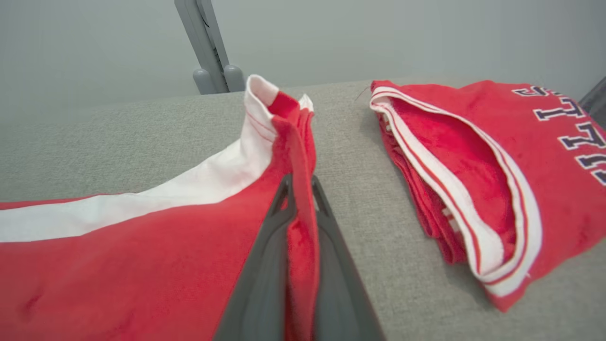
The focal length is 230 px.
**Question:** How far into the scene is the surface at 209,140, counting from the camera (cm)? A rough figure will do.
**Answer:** 22 cm.

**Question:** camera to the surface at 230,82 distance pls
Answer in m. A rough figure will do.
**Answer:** 0.54 m or so.

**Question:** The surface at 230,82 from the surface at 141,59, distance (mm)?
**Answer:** It comes to 188 mm.

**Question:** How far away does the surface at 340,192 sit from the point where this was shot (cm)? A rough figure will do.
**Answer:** Roughly 18 cm.

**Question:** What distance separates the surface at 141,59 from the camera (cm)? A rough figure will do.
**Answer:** Somewhere near 48 cm.

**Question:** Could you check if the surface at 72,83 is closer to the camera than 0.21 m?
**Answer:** No.

